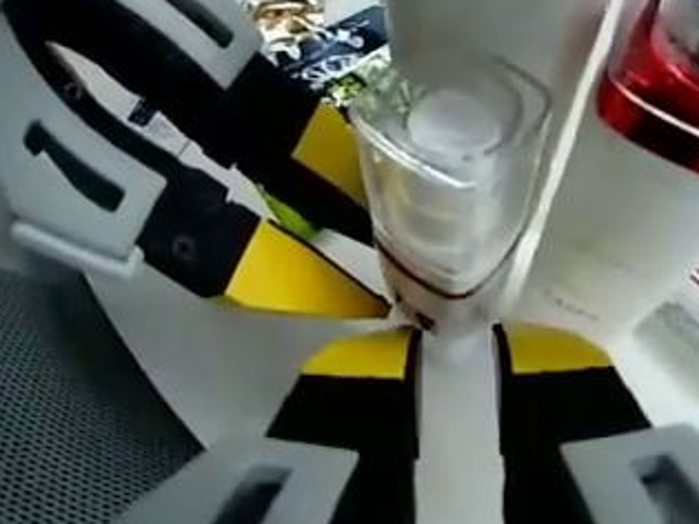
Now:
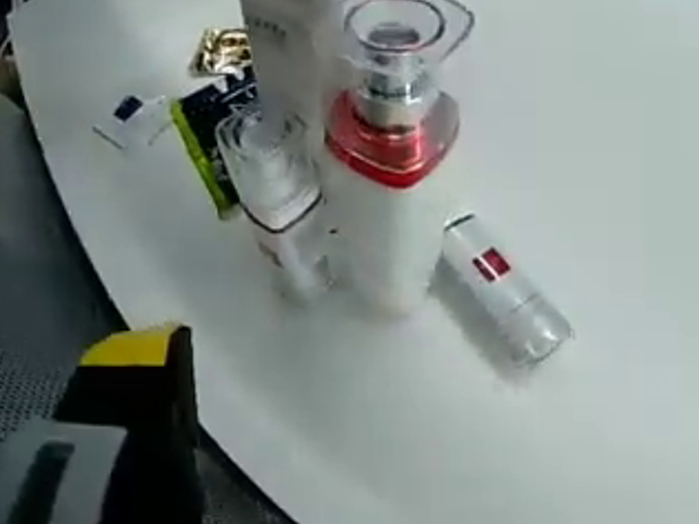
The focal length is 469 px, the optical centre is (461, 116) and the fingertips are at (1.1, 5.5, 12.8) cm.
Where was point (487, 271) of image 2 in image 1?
out of view
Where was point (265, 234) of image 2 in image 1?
[417, 290]
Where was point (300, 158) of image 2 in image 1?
[531, 159]
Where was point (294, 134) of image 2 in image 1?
[530, 110]
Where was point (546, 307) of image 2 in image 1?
out of view
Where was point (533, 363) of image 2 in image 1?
out of view
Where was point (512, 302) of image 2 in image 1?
out of view
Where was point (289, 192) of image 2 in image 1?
[496, 224]
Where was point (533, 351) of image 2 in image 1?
out of view
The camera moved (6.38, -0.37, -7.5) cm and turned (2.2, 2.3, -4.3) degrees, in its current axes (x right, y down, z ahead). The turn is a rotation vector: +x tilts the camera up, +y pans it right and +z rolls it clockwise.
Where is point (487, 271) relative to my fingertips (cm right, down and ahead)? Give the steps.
Same point in image 1: out of view, so can't triangulate
Depth: about 21.8 cm
Right of the camera: about 1.3 cm
Down from the camera: about 7.5 cm
Offset = (right, down, depth) - fingertips = (1.3, 7.5, 21.8) - (1.1, 5.5, 12.8) = (0.2, 2.0, 9.0) cm
Would closing now pinch that exact spot? no
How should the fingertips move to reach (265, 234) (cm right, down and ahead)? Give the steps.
Same point in image 1: (417, 290)
Lens distortion: too large to triangulate
Depth: about 17.1 cm
Right of the camera: about -7.8 cm
Down from the camera: about 4.7 cm
Offset = (right, down, depth) - fingertips = (-7.8, 4.7, 17.1) - (1.1, 5.5, 12.8) = (-8.9, -0.8, 4.3) cm
Would closing now pinch that exact spot? no
